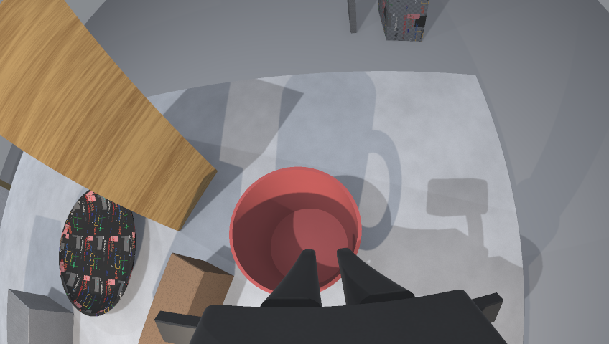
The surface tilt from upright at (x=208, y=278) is 0 degrees.
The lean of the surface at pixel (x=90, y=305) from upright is 56 degrees.
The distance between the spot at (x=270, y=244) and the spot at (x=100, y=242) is 23.9 cm.
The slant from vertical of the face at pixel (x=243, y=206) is 4 degrees.
